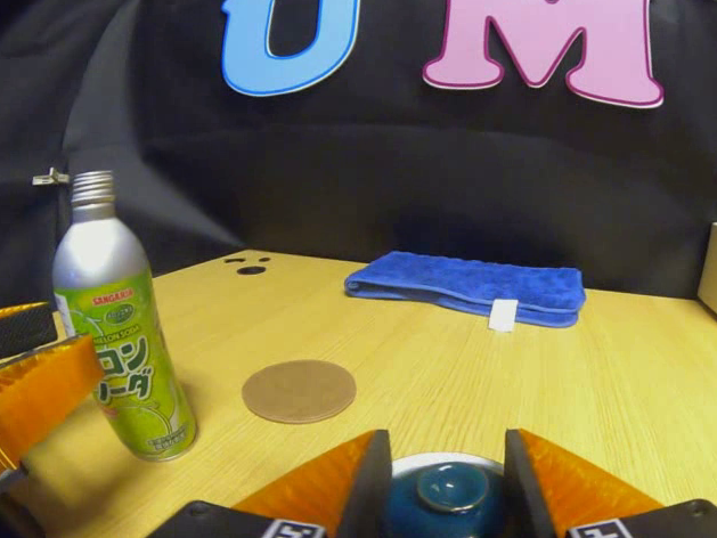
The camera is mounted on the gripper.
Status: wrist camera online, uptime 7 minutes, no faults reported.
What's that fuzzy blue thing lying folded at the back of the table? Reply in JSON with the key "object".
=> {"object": "towel"}
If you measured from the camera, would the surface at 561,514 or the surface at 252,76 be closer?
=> The surface at 561,514.
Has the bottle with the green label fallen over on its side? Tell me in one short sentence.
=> No, the bottle is standing upright.
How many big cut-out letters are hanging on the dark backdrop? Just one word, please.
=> Two
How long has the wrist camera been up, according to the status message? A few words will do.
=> 7 minutes
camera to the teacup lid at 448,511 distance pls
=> 9.2cm.
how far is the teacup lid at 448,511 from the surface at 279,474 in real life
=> 14.4cm.
